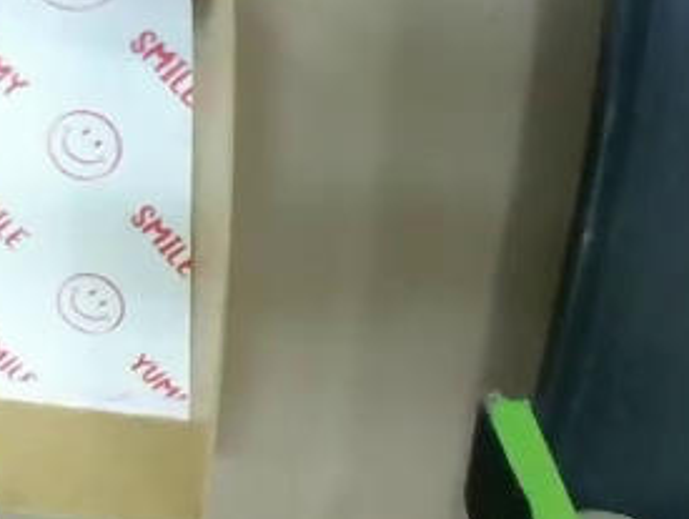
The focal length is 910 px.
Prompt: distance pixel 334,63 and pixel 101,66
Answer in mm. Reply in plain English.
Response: The distance is about 52 millimetres.

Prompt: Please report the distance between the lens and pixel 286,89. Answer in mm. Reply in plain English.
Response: Looks like 199 millimetres.

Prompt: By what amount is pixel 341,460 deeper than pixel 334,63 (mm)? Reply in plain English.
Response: 48 millimetres.

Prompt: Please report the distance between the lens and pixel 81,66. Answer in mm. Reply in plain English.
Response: I'd say 194 millimetres.

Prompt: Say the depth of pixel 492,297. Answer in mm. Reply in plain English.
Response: It's 222 millimetres away.

